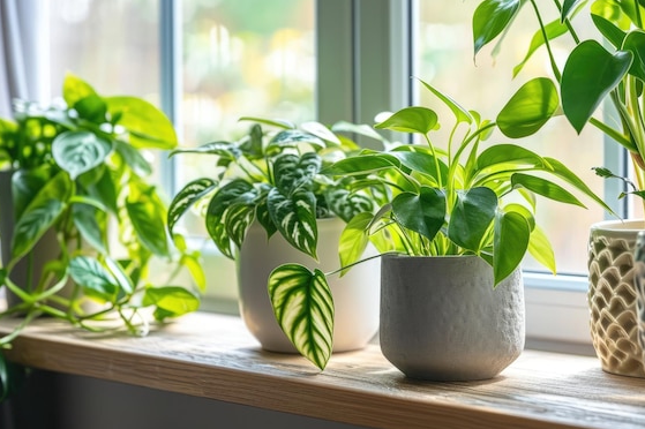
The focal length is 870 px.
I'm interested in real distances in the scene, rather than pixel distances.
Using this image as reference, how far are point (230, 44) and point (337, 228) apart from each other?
1.83 ft

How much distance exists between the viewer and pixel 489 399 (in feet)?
2.68

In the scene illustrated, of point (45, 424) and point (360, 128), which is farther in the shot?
point (45, 424)

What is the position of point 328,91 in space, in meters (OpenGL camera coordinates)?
(0.01, 0.19, -1.30)

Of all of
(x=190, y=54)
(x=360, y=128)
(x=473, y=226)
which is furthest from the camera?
(x=190, y=54)

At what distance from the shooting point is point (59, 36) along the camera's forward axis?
5.63 ft

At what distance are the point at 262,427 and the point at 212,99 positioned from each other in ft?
1.90

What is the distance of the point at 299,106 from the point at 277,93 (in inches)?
2.1

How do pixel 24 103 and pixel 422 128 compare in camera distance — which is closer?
pixel 422 128

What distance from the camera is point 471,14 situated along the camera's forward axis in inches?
47.1

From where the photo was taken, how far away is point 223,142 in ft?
3.53

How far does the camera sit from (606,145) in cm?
108

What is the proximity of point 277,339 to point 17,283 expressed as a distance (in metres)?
0.52

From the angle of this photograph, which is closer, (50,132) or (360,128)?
(360,128)

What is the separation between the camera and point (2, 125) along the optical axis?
1.32 metres

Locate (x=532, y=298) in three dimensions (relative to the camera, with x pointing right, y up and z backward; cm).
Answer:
(27, -11, -112)

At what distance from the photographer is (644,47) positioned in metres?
0.73

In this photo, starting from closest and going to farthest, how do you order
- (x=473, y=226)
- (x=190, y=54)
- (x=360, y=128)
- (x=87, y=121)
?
1. (x=473, y=226)
2. (x=360, y=128)
3. (x=87, y=121)
4. (x=190, y=54)

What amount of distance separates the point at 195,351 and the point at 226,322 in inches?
10.0

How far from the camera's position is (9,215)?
4.37ft

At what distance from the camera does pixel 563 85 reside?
2.25ft

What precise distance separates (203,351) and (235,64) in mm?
580

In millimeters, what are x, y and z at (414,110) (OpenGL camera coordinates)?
(91, 103, -857)
